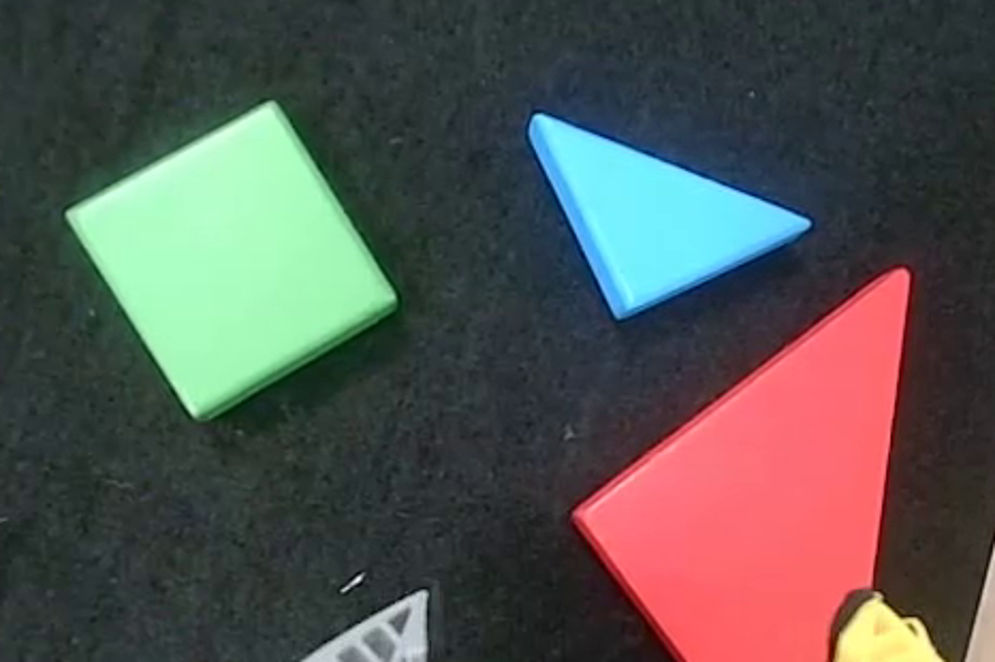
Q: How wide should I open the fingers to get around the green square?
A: approx. 0.035 m
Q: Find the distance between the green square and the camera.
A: approx. 0.143 m
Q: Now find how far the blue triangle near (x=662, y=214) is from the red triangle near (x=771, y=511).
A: approx. 0.049 m
